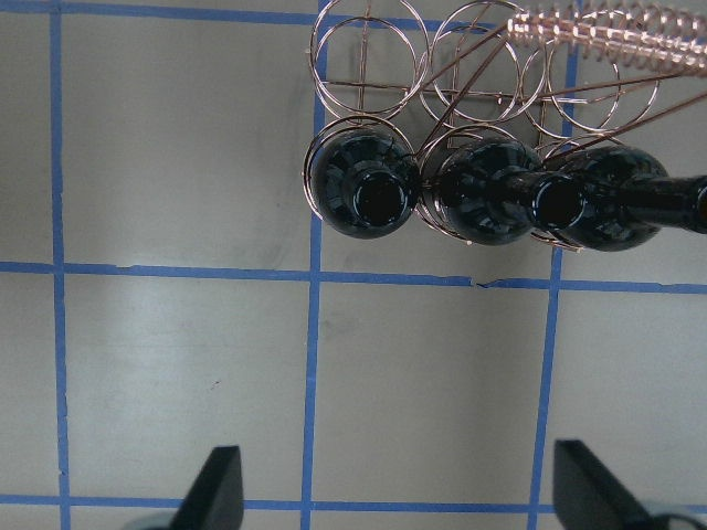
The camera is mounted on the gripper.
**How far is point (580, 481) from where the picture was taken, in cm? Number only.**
12.7

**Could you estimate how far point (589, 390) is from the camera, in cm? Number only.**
52.0

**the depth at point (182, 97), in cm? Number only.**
47.1

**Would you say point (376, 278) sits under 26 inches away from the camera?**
yep

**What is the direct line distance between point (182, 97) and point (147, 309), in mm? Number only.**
204

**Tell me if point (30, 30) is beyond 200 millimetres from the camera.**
yep

